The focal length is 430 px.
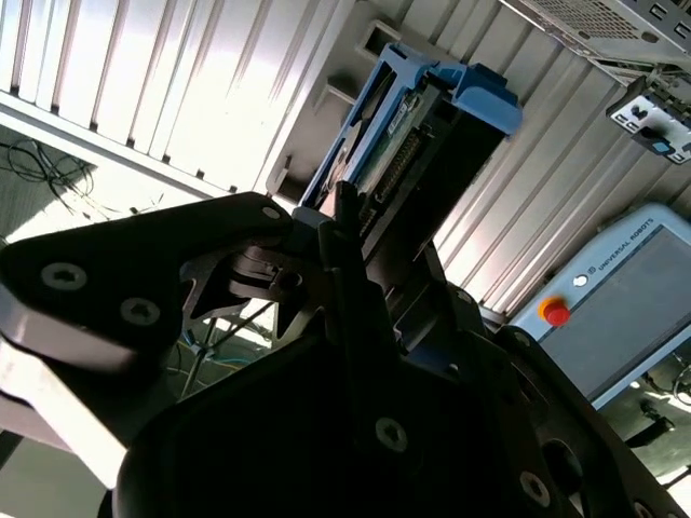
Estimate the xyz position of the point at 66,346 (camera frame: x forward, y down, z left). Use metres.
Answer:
(0.065, 0.014, 0.042)

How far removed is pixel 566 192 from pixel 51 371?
0.55m

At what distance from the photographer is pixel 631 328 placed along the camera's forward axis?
0.58 metres

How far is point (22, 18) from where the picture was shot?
0.40 meters

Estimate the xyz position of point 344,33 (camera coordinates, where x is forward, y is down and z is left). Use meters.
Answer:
(0.414, -0.218, -0.001)

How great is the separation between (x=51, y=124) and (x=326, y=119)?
293mm

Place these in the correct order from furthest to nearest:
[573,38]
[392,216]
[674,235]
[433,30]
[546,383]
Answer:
[674,235] > [433,30] > [573,38] > [392,216] > [546,383]

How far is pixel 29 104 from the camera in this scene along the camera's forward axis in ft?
1.44

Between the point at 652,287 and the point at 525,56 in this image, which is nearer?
the point at 525,56

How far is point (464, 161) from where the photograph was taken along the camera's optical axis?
0.403ft

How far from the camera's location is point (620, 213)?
52.3cm

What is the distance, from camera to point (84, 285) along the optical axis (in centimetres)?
6.9

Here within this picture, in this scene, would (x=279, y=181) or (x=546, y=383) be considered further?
(x=279, y=181)

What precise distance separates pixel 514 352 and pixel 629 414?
236.3cm

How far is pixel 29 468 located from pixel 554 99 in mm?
1591

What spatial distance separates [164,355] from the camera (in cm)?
6.8

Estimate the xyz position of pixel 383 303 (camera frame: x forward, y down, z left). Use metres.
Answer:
(0.096, 0.011, -0.009)

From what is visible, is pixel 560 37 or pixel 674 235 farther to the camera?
pixel 674 235

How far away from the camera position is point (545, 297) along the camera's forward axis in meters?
0.54

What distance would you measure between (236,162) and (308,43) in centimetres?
14.7

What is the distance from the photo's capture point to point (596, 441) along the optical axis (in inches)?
3.74

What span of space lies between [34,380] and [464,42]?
461 mm

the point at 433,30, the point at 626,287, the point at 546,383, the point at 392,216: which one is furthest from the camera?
the point at 626,287
